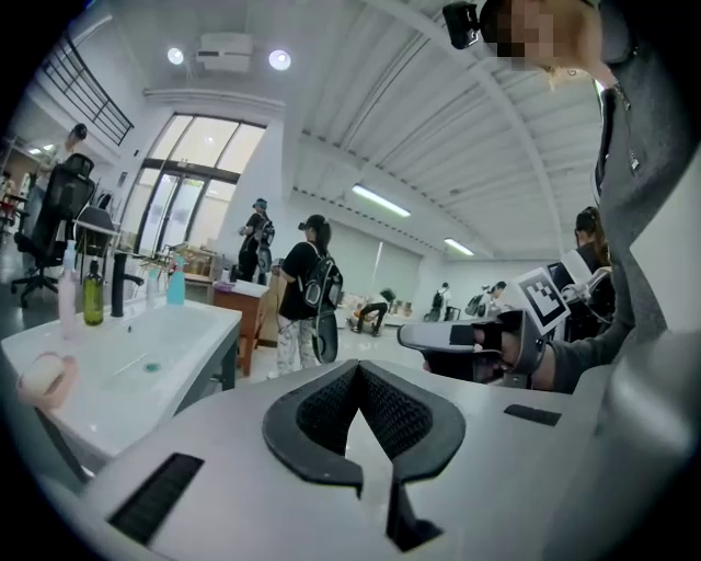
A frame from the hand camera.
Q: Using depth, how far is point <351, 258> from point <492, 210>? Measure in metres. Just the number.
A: 3.41
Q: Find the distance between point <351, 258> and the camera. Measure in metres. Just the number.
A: 4.47
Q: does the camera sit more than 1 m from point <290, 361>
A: yes
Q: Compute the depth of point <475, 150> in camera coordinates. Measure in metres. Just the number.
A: 1.45
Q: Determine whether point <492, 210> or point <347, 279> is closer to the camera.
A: point <492, 210>
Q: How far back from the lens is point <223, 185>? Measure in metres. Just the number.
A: 3.18
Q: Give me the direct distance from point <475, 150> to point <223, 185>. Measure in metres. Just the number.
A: 5.12
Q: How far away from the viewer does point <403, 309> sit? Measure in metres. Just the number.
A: 5.28
